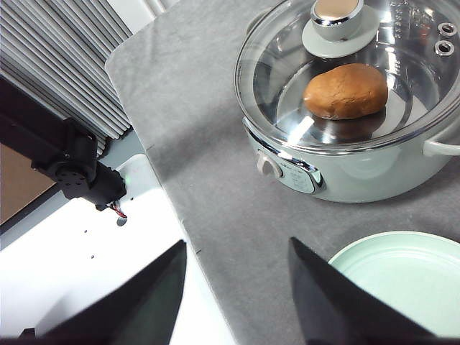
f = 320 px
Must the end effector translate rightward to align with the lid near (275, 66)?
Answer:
Yes.
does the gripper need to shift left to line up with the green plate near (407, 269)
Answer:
No.
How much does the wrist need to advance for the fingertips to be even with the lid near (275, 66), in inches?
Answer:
Around 13.6 in.
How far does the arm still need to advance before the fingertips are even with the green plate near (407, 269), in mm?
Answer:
Around 177 mm.
